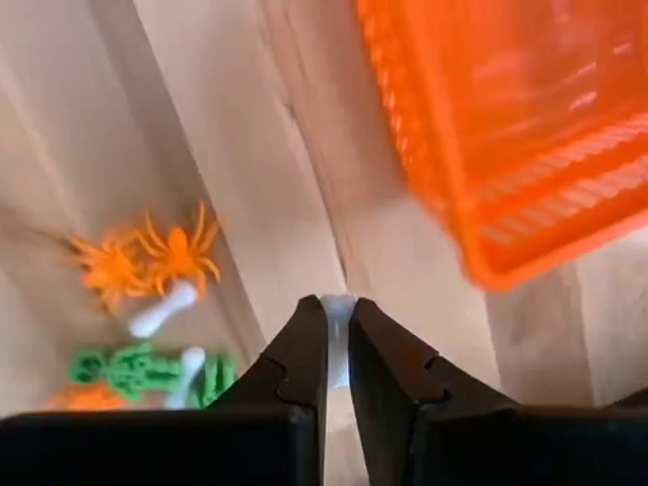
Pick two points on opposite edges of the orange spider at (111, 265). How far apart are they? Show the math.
True span ~ 1.7 cm
Opposite edges: (84, 277), (134, 256)
Span in the image = sqrt((134 - 84)**2 + (277 - 256)**2) = 54 px
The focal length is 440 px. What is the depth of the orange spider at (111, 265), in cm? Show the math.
Depth = focal length * true span / span in the image = 440 * 1.7 / 54 = 13.9 cm
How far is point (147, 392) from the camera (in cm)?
14.8
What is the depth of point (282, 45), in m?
0.136
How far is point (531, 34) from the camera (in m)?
0.151
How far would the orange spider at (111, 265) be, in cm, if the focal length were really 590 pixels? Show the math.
Depth = focal length * true span / span in the image = 590 * 1.7 / 54 = 18.6 cm
